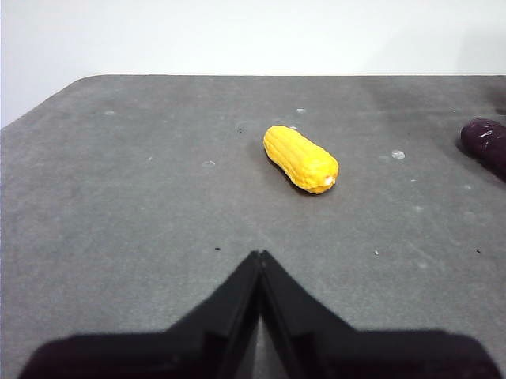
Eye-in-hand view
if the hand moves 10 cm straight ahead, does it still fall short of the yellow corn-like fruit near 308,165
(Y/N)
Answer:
Y
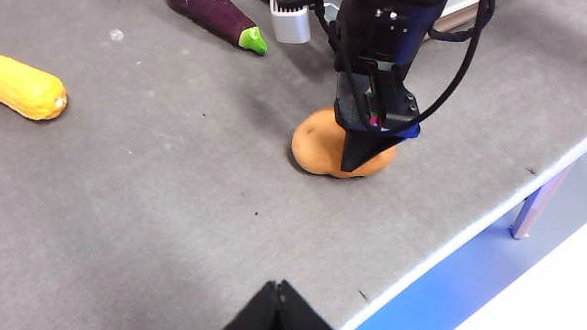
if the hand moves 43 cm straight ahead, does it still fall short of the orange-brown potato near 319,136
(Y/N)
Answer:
N
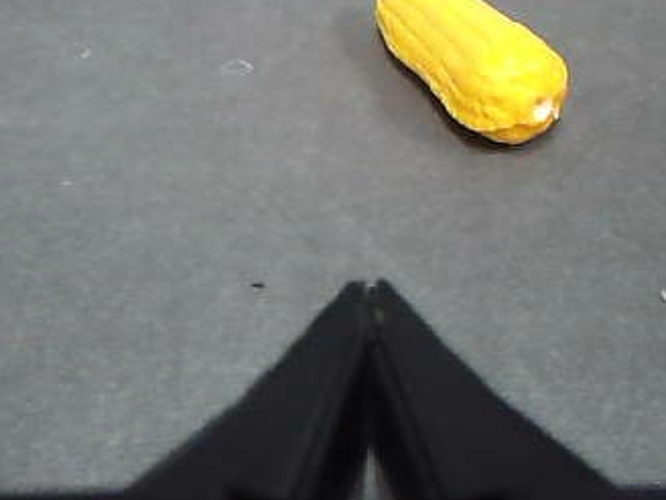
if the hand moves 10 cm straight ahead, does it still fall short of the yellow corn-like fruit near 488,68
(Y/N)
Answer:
Y
